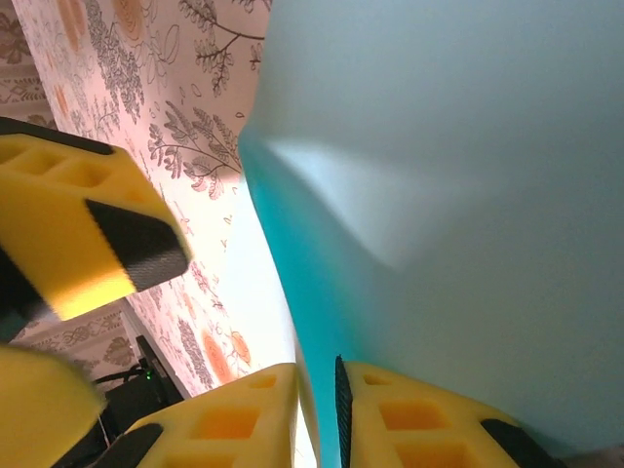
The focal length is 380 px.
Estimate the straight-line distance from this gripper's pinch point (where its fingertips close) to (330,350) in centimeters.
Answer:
1.3

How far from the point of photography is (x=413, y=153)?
0.214ft

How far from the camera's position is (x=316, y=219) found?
0.093 metres

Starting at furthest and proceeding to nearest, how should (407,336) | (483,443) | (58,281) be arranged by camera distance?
(58,281) → (407,336) → (483,443)

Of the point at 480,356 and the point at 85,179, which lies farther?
the point at 85,179

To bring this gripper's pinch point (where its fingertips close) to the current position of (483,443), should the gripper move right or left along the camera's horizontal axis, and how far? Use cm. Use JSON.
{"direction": "right", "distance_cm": 2.4}

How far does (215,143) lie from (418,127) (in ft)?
0.276

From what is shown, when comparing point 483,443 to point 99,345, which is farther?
point 99,345

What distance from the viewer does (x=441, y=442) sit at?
5.8cm

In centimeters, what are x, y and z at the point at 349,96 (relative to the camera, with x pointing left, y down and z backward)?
(-0.7, -2.6, -7.3)

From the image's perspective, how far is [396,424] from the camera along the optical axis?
0.072 m

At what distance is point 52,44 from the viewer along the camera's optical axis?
343 millimetres

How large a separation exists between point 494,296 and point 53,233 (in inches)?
3.95

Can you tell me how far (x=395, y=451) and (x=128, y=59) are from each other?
0.193m

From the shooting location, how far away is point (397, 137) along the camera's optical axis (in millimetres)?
67

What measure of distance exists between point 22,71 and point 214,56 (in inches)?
25.27

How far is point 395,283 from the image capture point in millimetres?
79

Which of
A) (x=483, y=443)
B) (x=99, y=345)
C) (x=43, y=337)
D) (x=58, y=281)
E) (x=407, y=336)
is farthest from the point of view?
(x=99, y=345)

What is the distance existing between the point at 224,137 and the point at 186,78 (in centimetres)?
2.9

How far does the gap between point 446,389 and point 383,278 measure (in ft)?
0.083

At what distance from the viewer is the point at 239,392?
0.073 meters

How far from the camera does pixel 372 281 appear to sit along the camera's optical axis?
8.4 cm

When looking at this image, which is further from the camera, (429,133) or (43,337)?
(43,337)

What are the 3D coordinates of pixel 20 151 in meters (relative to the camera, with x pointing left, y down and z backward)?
(0.077, -0.022, -0.099)

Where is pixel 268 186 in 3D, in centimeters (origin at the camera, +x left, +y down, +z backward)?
(1.3, -1.3, -10.6)

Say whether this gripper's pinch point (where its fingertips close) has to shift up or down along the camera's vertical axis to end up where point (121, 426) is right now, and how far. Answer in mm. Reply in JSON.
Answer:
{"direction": "down", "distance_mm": 182}

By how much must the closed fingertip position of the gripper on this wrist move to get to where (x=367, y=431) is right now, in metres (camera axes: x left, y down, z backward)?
(-0.007, -0.004, 0.033)
